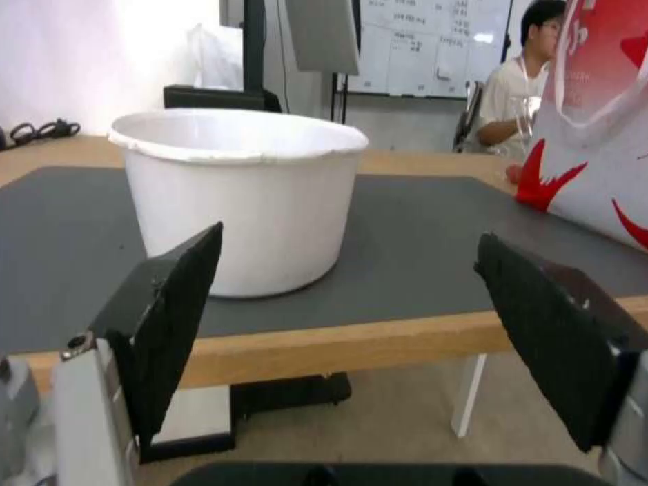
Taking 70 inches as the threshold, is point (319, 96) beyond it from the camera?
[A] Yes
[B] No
A
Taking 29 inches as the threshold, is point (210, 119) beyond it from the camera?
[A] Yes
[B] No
B
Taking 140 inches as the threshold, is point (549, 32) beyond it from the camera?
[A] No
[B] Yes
A
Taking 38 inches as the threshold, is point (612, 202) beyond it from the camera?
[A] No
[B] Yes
A
